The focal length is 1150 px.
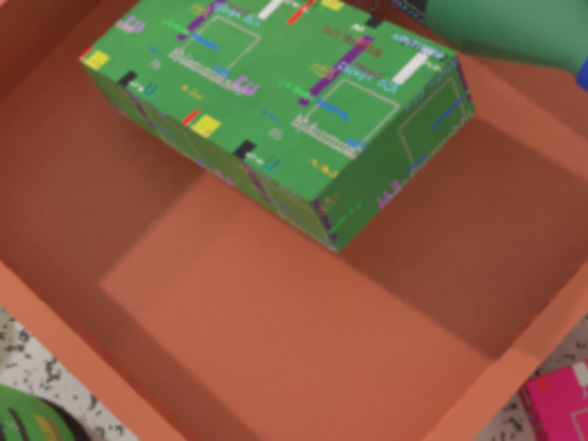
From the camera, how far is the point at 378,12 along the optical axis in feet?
1.948

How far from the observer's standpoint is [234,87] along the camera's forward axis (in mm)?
488

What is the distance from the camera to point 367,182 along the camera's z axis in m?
0.452

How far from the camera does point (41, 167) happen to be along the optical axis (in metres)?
0.582

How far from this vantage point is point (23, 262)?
0.570 metres

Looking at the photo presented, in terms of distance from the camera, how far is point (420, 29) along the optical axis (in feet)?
1.937

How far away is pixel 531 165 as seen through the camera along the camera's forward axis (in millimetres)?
571

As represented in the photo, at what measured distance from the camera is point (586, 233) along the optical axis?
562mm

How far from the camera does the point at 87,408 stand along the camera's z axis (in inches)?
21.84
